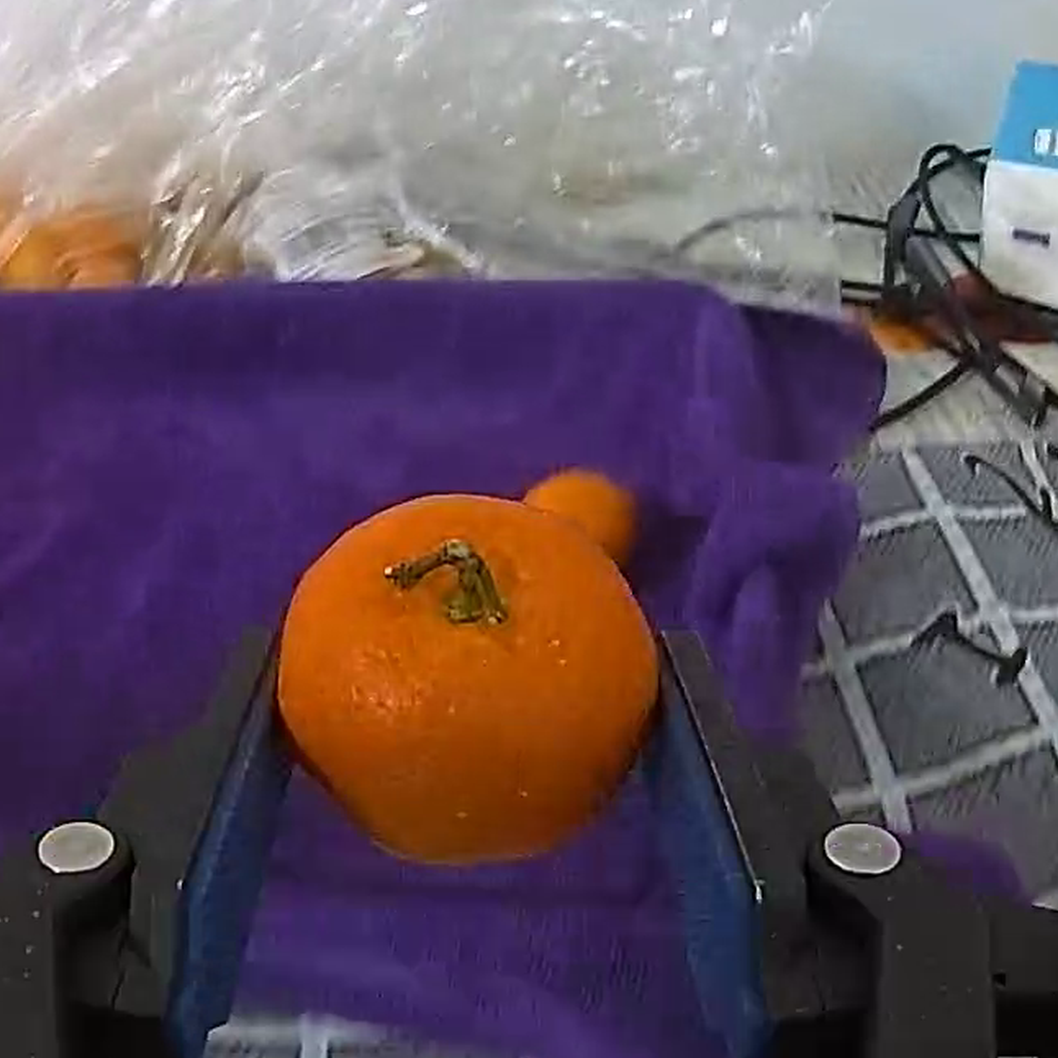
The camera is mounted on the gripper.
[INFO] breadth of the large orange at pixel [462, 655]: 3.8 cm
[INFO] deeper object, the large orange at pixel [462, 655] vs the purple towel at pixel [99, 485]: the purple towel
